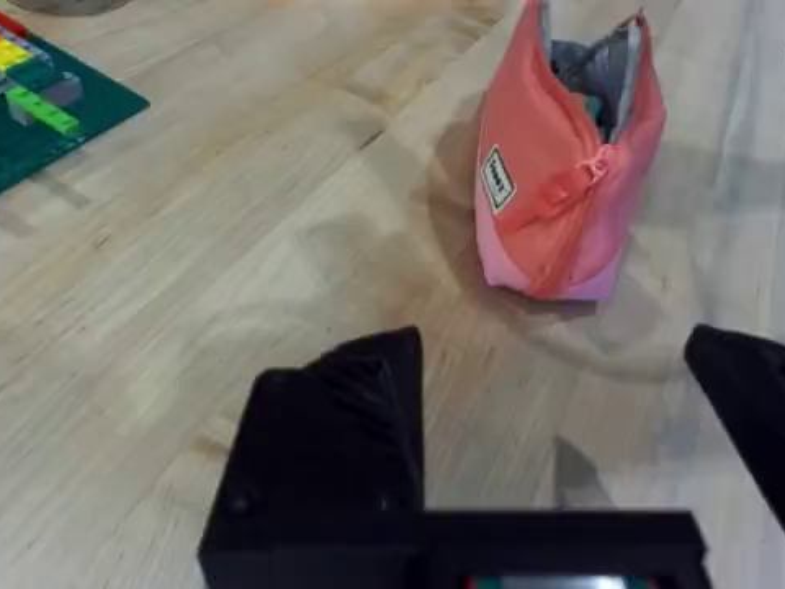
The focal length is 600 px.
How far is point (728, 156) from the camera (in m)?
0.504
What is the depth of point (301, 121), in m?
0.381
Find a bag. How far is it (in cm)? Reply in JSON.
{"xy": [568, 146], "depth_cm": 29.1}
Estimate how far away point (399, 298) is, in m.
0.318
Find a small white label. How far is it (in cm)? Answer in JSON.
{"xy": [499, 187], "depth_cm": 33.5}
